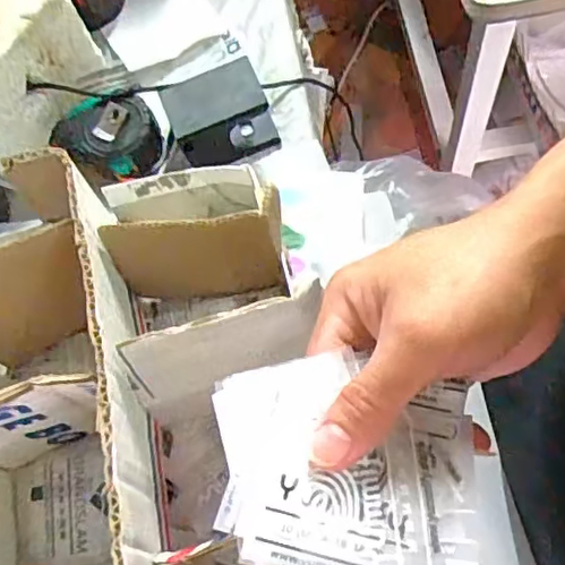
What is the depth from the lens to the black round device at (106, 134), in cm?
55.2
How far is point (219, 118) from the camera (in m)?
0.53
